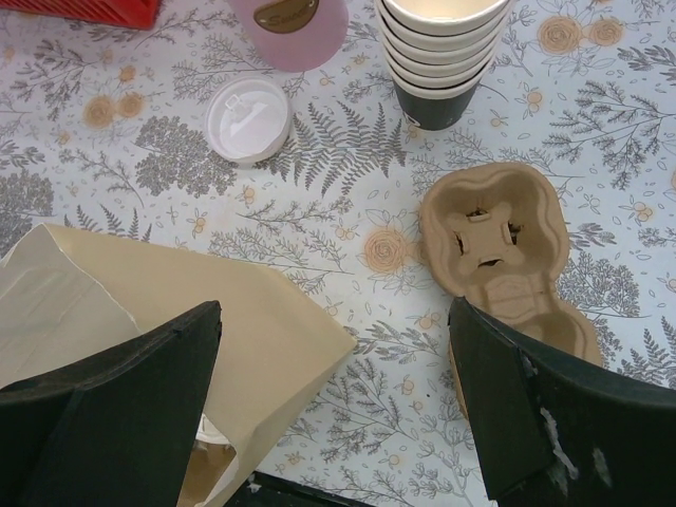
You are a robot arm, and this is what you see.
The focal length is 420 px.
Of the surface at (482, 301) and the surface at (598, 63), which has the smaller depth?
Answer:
The surface at (482, 301).
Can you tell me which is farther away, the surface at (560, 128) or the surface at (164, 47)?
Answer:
The surface at (164, 47).
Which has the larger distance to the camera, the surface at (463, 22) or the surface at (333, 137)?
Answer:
The surface at (333, 137).
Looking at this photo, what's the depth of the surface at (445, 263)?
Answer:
32.7 centimeters.
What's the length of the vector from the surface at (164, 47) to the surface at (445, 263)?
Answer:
39.9 centimeters.
